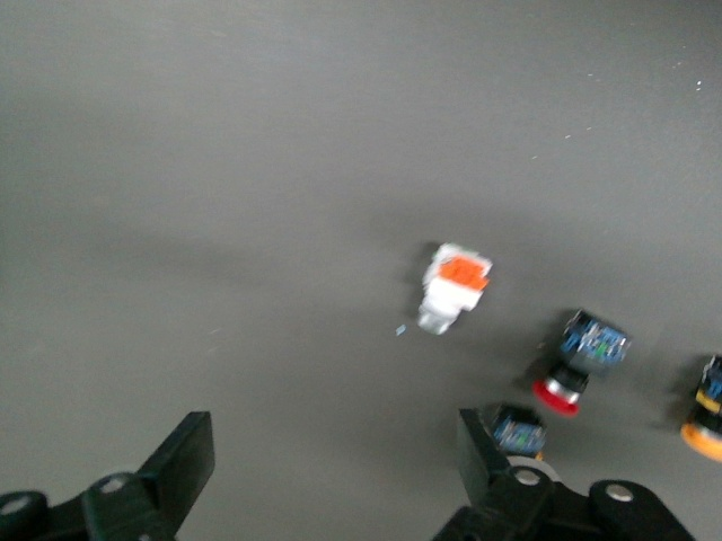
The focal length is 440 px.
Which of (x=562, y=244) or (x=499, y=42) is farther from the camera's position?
(x=562, y=244)

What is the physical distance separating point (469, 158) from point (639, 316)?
0.611 ft

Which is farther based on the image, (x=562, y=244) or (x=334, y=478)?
(x=334, y=478)

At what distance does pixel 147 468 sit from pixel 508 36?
30.0 cm

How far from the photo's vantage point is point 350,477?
1.370 ft

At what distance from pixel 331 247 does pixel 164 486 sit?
23.2 cm

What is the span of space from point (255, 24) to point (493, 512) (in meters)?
0.301

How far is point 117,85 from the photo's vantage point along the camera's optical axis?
0.298m

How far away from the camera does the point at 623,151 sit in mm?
298

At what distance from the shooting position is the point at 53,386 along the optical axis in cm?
39.5

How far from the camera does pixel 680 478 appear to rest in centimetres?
39.9

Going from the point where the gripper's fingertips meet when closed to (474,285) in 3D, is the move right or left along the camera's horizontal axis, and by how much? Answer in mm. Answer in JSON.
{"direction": "right", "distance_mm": 87}

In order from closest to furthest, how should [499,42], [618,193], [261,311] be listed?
[499,42], [618,193], [261,311]

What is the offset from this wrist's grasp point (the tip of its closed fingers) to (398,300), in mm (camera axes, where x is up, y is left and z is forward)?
(42, -38, 183)

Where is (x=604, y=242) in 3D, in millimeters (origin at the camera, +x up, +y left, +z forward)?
(24, -178, 322)

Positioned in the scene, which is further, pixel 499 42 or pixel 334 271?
pixel 334 271

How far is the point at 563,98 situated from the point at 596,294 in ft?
0.488

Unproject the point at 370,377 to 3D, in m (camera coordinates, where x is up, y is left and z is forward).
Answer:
(-0.087, -0.005, 0.375)

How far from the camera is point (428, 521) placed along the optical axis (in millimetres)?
435

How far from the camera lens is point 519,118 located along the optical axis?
294 mm

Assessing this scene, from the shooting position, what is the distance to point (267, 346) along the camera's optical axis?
369 millimetres

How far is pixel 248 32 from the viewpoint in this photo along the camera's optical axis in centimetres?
28.2

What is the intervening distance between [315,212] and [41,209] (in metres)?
0.213

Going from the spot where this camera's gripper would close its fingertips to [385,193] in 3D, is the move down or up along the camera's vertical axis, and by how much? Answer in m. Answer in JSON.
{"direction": "up", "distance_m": 0.122}

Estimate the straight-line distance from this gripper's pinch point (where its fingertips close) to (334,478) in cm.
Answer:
28.8

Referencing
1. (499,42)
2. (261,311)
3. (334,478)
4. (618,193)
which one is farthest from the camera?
(334,478)

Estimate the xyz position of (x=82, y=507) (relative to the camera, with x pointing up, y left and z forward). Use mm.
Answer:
(-55, 66, 102)
